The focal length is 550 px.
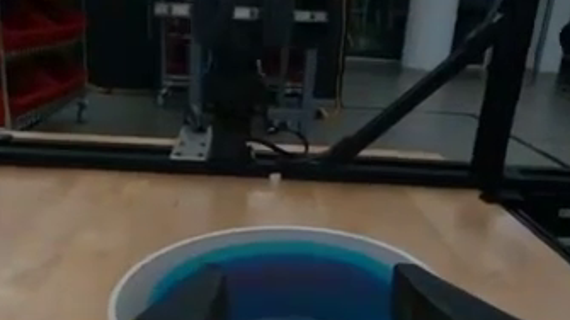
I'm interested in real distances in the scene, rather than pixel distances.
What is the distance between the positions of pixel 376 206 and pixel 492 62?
27.2 centimetres

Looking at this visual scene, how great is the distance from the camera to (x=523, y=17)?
2.456ft

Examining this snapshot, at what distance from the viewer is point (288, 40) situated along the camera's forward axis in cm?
55.1

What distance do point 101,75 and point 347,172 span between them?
3467 mm

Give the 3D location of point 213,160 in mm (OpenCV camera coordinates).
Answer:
(-101, 2, 772)

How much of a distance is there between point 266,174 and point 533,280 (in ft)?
1.223

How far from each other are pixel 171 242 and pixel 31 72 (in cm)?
298.0

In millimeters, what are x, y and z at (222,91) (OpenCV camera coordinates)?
(-81, -87, 708)

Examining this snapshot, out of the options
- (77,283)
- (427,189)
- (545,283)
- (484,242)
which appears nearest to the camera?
(77,283)

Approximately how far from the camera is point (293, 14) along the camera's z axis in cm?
54.1

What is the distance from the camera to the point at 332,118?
4.104 m

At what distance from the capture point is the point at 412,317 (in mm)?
96

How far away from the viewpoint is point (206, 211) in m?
0.641

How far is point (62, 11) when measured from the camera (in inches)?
135.98

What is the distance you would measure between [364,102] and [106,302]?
414.4 cm

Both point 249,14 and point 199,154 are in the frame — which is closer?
point 249,14

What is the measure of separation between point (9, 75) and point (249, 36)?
2.773m

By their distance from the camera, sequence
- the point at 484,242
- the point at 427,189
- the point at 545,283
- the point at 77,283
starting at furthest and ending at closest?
the point at 427,189
the point at 484,242
the point at 545,283
the point at 77,283

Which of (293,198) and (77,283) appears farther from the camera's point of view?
(293,198)

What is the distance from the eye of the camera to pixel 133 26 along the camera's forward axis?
12.553 ft

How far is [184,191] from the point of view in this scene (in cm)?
70.0

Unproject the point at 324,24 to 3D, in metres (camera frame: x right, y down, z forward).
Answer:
(0.040, -0.139, 0.582)

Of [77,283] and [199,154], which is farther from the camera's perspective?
[199,154]
